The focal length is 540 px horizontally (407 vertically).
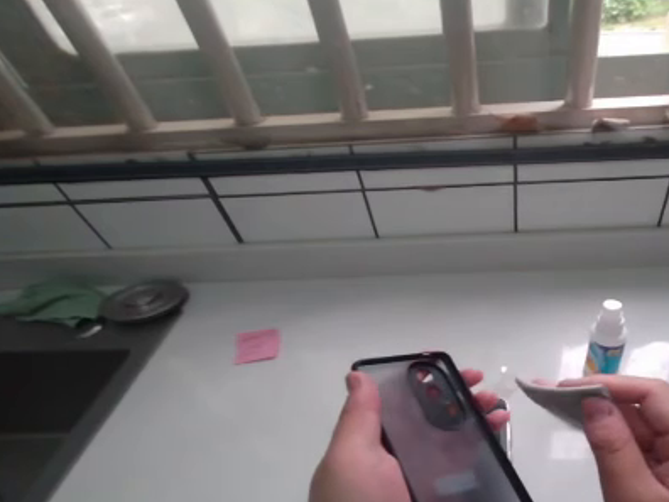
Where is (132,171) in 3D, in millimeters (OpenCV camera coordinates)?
(-185, -99, 592)

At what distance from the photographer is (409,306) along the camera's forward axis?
0.623 meters

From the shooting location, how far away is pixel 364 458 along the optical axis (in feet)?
0.858

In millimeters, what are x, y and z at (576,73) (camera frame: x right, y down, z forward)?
(205, -201, 440)

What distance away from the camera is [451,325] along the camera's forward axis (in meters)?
0.606

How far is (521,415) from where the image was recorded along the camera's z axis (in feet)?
1.303

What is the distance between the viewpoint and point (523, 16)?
1.726 ft

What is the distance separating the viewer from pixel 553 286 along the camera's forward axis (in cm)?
54.9

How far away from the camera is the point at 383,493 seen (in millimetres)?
250

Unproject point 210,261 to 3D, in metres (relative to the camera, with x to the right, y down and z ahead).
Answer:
(-0.131, 0.019, 0.658)

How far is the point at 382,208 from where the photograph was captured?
0.567 m

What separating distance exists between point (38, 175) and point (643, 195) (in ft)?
1.961

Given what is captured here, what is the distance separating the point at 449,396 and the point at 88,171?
460 millimetres

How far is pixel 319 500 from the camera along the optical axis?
0.263 metres
